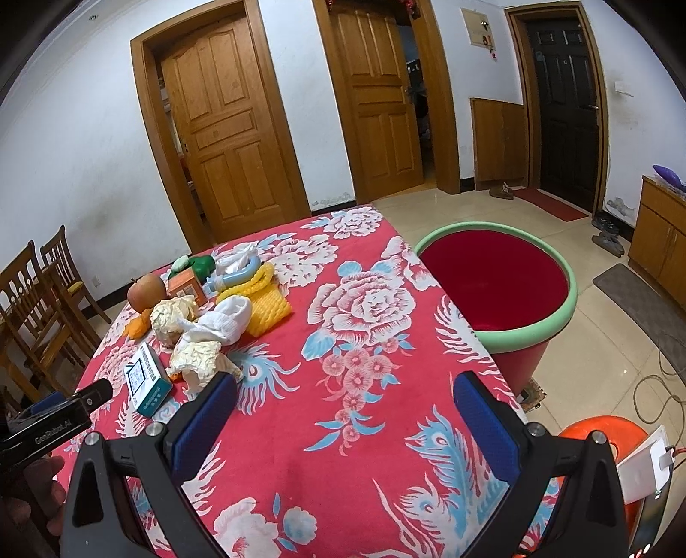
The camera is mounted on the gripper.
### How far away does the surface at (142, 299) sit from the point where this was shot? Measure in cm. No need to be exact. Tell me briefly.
From where the picture was taken, the surface at (142, 299) is about 32 cm away.

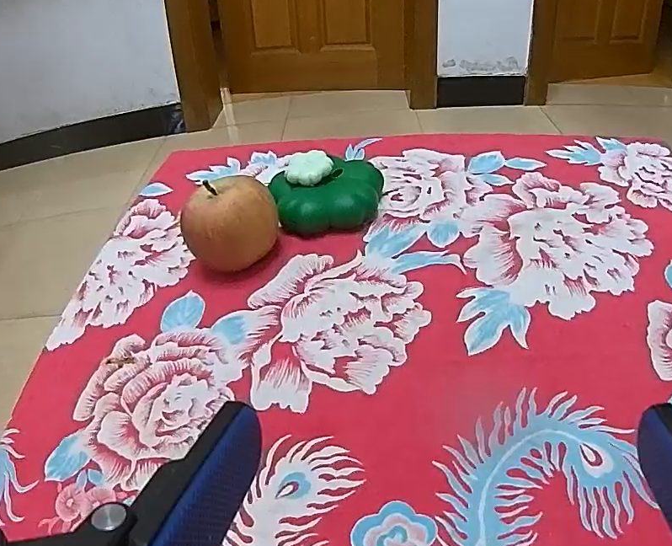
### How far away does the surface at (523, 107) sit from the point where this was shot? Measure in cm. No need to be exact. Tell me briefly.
From where the picture was taken, the surface at (523, 107) is about 187 cm away.

